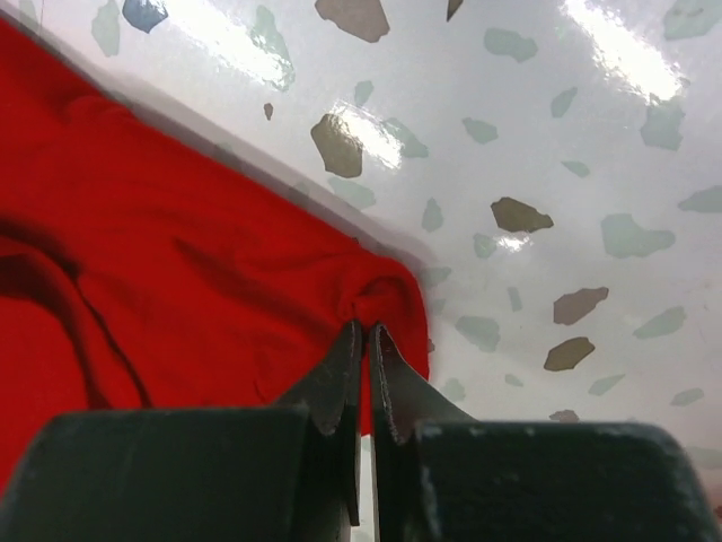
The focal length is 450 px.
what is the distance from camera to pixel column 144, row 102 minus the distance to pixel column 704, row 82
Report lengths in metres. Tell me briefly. Pixel column 144, row 102 is farther by 0.038 m.
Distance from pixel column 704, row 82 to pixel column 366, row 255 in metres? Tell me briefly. About 0.106 m.
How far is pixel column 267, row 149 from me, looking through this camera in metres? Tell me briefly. Pixel column 267, row 149 sits about 0.148 m away.
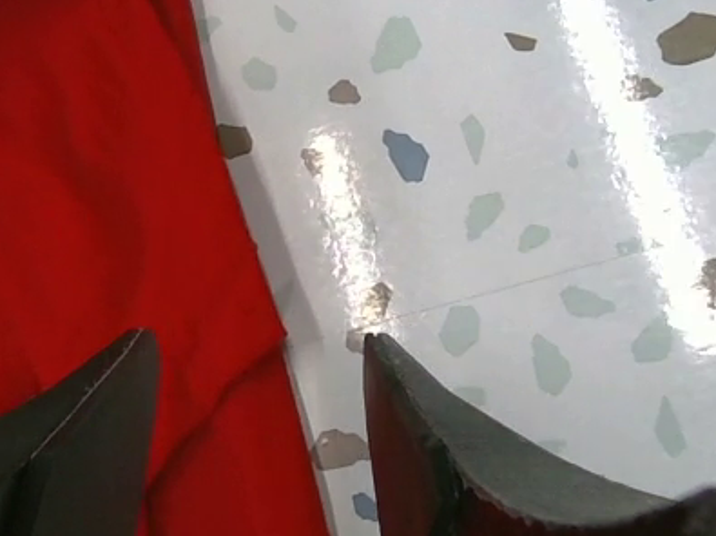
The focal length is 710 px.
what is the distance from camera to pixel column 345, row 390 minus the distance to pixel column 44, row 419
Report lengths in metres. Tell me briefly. Pixel column 345, row 390 is farther by 0.128 m.
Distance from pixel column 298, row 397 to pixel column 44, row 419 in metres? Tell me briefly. About 0.134 m.
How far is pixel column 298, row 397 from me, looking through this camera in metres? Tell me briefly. Pixel column 298, row 397 sits about 0.224 m away.
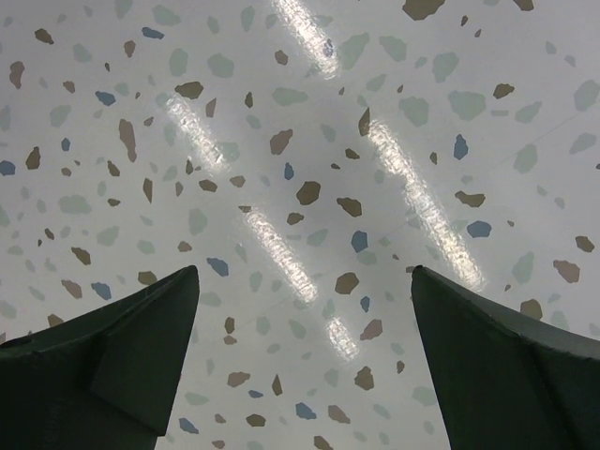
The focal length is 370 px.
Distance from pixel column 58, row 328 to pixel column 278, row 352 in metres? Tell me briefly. About 0.216 m.
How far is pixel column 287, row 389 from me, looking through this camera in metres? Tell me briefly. Pixel column 287, row 389 sits about 0.292 m away.
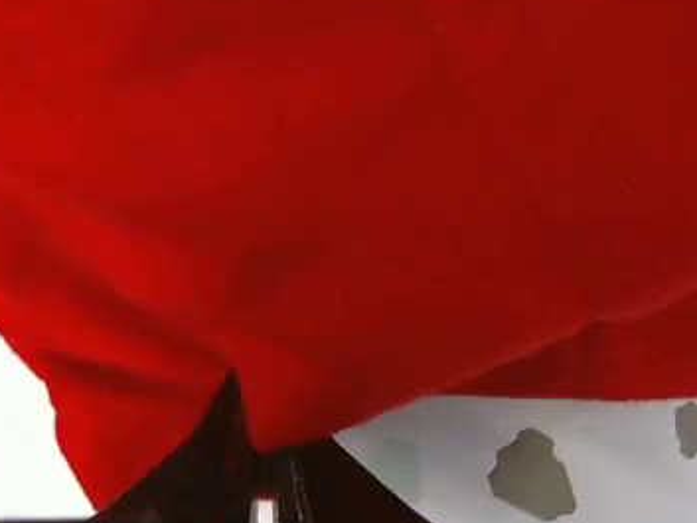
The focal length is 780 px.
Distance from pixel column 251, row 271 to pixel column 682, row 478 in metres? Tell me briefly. About 0.079 m.
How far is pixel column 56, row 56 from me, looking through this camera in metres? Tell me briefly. Pixel column 56, row 56 sits about 0.119 m away.
